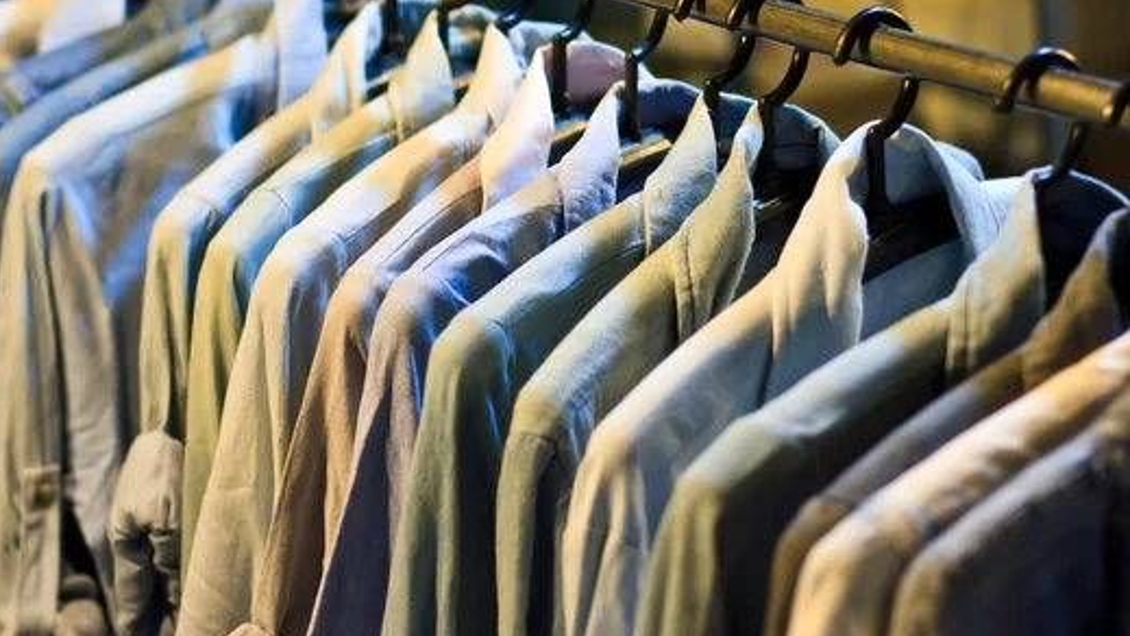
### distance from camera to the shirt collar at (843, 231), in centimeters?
114 centimeters

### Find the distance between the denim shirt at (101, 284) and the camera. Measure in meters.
1.49 meters

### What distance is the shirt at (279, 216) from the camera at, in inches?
53 inches

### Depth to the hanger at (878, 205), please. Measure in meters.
1.22 meters

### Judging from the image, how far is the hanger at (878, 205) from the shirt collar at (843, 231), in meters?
0.09 meters

